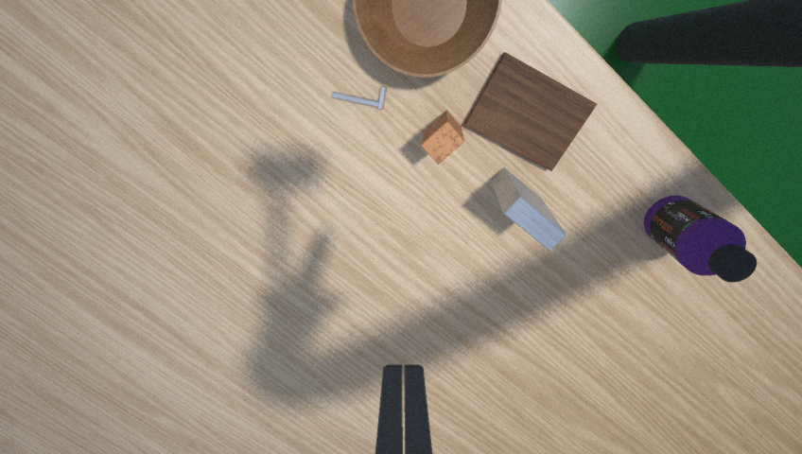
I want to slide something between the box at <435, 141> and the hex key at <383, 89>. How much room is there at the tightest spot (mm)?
48 mm
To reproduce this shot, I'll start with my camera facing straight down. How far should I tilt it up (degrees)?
23°
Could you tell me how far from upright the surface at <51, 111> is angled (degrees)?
90°
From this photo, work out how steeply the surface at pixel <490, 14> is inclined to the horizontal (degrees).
72°
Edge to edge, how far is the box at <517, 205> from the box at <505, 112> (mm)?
21 mm
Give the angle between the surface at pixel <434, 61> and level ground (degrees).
68°
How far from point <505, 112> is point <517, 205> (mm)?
114 mm
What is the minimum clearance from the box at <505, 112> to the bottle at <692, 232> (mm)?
118 mm
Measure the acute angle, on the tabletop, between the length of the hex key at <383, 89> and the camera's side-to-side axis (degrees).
11°
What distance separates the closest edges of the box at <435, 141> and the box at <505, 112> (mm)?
5 mm
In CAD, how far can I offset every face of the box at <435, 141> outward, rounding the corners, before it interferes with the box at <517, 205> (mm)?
64 mm
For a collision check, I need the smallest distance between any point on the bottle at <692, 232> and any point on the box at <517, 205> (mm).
114 mm
